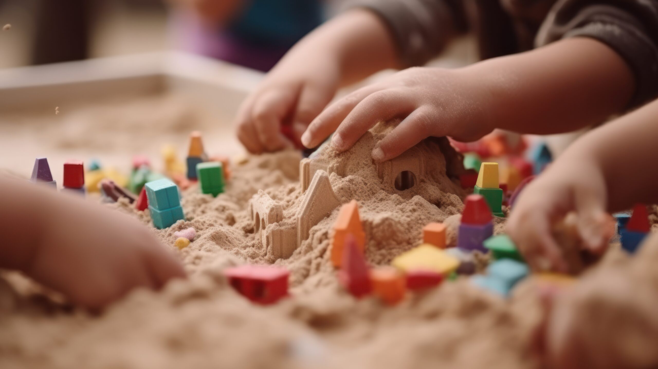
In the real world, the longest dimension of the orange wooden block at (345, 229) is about 4.6 cm.
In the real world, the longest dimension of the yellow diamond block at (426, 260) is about 4.1 cm.
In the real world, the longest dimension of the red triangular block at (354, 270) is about 3.9 cm.
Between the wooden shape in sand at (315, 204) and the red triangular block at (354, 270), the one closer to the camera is the red triangular block.
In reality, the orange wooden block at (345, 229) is 2.2 cm wide.
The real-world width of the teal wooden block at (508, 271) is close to 2.6 cm.
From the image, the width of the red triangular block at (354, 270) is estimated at 1.8 cm.
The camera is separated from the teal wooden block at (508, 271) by 54.5 cm.
